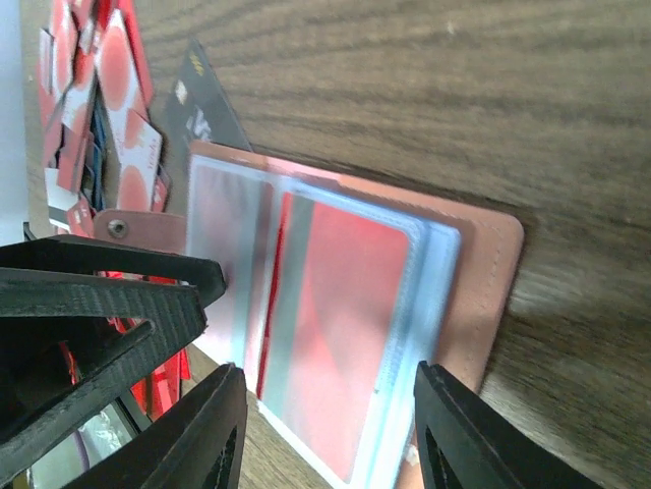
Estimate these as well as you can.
end effector centering move for the card holder @ <367, 269>:
right 1.1 cm, up 1.6 cm
end effector lateral offset to the black card @ <199, 112>:
left 6.5 cm
fingertips to the black card @ <199, 112> along approach axis:
13.5 cm
